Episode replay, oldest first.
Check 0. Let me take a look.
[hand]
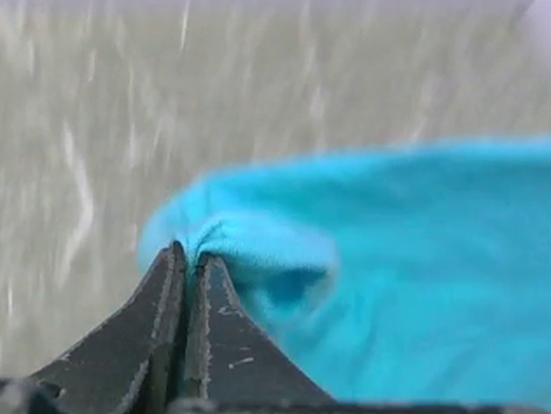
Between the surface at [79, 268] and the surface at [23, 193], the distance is 8 cm.
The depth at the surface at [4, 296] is 51 cm.
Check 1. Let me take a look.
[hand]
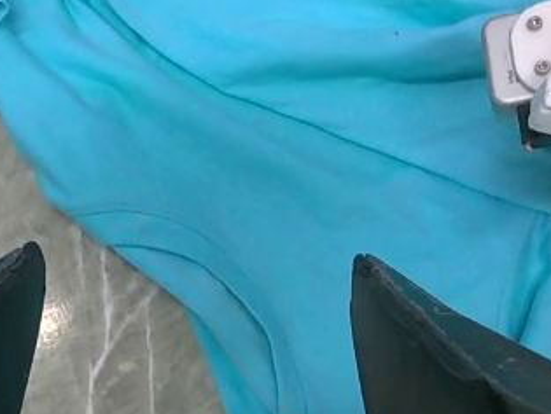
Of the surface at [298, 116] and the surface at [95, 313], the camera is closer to the surface at [95, 313].
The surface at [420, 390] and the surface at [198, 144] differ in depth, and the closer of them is the surface at [420, 390].
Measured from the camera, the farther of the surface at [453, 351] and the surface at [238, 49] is the surface at [238, 49].
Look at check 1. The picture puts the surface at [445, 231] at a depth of 40 cm.
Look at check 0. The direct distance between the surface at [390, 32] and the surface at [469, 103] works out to 13 cm.
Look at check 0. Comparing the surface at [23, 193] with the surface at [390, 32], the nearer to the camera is the surface at [23, 193].
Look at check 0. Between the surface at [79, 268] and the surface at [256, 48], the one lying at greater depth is the surface at [256, 48].
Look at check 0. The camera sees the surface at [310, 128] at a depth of 72 cm.
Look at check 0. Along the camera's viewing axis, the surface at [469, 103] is 82 cm out.
